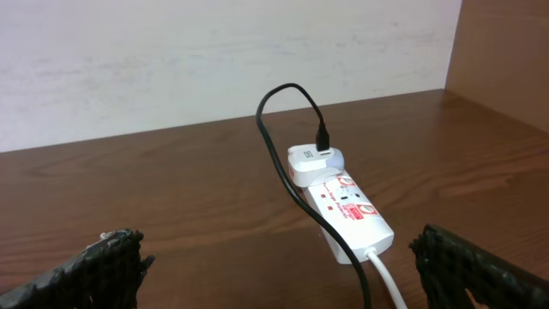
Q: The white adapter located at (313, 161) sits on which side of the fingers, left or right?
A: Confirmed: right.
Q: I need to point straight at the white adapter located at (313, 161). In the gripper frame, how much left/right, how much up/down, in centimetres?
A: It's 4.9 cm right and 7.9 cm down in the gripper's frame.
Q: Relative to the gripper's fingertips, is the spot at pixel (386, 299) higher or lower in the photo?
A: In the photo, the spot at pixel (386, 299) appears lower than the gripper's fingertips.
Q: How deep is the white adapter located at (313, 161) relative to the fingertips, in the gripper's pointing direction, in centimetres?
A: Estimated 23.2 cm.
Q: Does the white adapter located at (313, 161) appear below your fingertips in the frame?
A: No.
